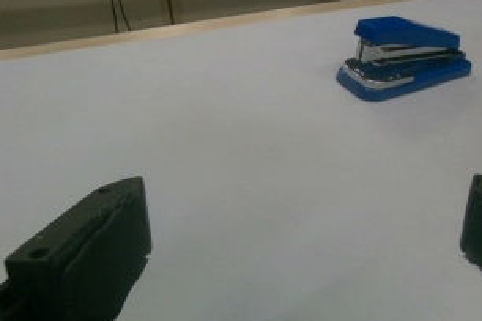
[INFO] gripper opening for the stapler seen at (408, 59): 6.5 cm
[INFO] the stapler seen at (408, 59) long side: 11.6 cm
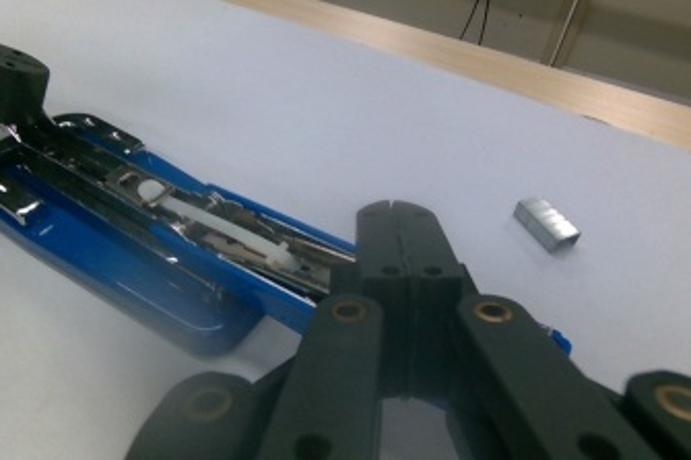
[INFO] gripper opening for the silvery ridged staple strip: 1.4 cm
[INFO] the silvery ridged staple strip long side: 2.6 cm
